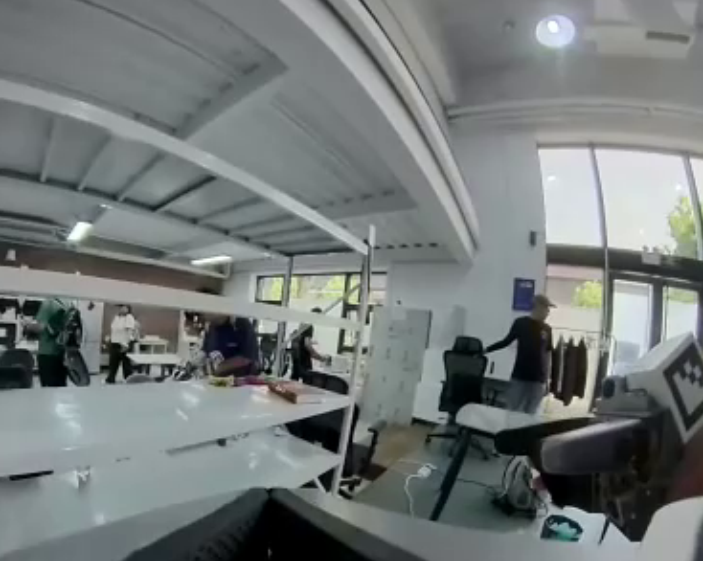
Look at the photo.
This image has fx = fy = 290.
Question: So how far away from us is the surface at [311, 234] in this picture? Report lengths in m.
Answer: 1.502

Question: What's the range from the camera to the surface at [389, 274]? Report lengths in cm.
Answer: 510.3

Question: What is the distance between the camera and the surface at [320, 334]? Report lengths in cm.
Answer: 544.0

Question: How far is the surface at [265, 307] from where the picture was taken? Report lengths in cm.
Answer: 98.4

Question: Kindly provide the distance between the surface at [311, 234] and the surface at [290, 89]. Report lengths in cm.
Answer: 111.9

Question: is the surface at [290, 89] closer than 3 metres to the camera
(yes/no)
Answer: yes

